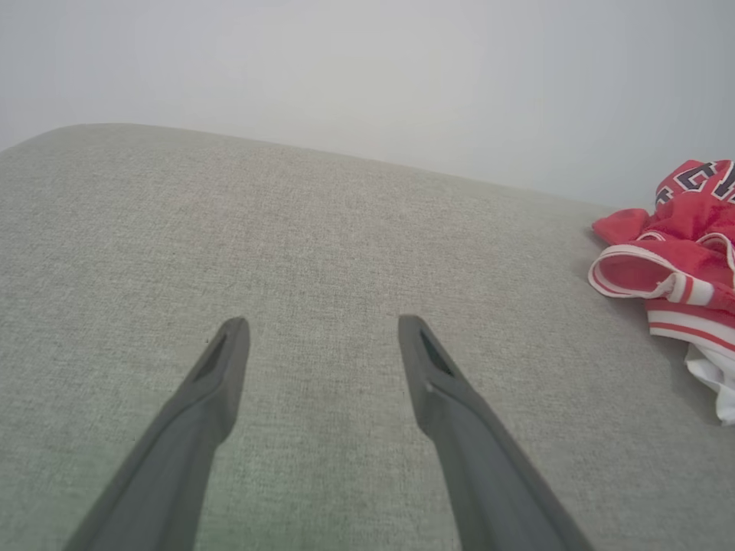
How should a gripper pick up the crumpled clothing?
Pinch a raised fold and lift gently
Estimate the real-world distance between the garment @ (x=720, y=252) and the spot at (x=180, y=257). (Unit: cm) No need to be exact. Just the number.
34
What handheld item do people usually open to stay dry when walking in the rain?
An umbrella
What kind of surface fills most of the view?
A plain grey, fabric-like surface
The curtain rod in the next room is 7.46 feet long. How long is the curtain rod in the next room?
7.46 feet
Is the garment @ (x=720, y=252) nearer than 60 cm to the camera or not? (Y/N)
Y
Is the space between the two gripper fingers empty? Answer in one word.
Yes
